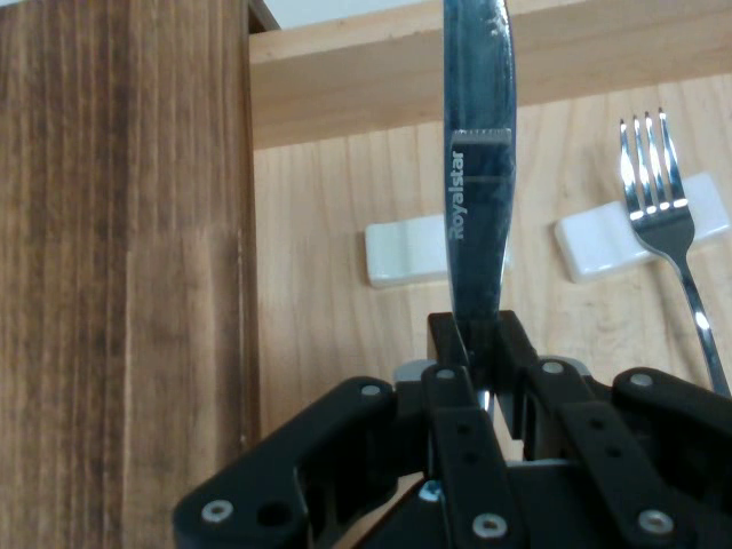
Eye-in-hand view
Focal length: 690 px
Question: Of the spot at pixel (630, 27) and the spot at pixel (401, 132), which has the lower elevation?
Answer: the spot at pixel (401, 132)

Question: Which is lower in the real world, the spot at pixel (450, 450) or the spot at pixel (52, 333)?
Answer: the spot at pixel (52, 333)

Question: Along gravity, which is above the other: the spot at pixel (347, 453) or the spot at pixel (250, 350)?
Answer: the spot at pixel (347, 453)

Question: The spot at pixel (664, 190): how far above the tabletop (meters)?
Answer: 0.024m

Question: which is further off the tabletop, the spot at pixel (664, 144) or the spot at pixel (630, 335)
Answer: the spot at pixel (664, 144)

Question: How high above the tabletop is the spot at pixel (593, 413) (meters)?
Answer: 0.219m

